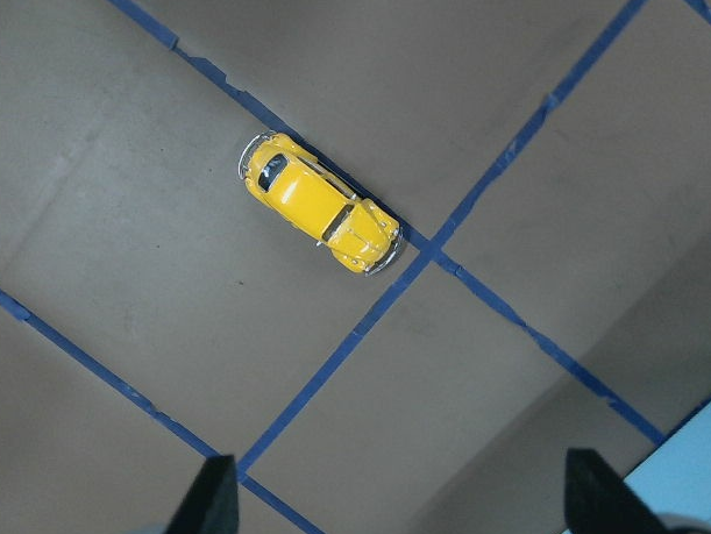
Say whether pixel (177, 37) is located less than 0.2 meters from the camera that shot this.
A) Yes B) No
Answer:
B
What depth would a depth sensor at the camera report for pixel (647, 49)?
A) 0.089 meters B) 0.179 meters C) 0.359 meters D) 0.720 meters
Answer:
C
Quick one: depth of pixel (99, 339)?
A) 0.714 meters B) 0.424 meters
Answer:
B
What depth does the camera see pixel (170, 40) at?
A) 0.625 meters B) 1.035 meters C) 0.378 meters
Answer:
C
